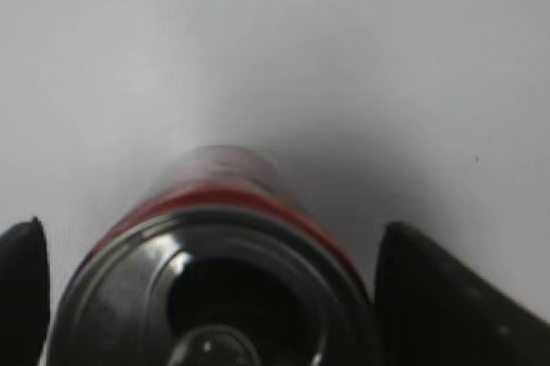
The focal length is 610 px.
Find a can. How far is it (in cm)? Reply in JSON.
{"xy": [214, 309], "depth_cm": 10.1}
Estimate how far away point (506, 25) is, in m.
0.249
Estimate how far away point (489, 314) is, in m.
0.084
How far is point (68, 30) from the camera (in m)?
0.252
